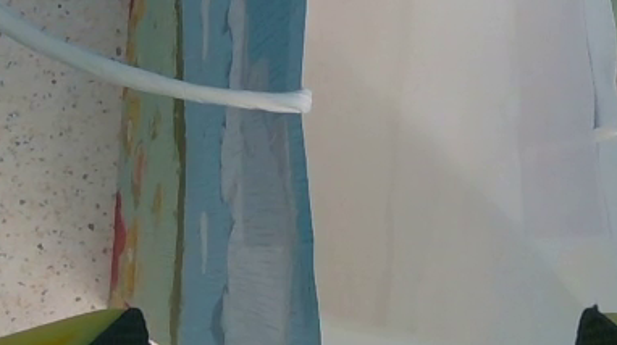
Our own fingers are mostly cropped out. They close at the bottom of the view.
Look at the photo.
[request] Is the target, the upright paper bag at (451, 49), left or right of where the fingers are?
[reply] From what I can see, right.
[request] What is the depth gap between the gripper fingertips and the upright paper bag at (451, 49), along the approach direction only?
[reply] Something like 19.3 centimeters.
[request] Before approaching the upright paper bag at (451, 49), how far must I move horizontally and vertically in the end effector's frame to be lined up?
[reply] It's 3.8 centimeters right and 2.9 centimeters down.
